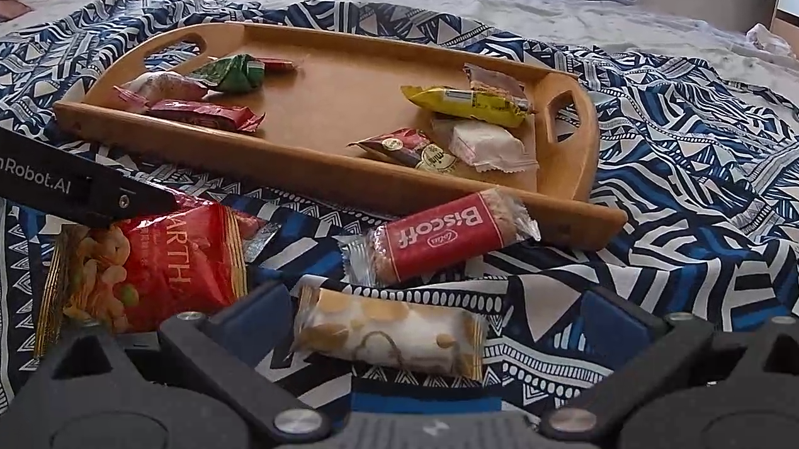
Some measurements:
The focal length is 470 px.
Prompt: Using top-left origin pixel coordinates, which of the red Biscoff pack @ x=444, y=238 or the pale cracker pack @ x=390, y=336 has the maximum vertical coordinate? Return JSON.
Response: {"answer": "the pale cracker pack"}

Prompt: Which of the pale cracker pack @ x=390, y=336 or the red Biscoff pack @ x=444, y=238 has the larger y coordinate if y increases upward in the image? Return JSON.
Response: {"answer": "the red Biscoff pack"}

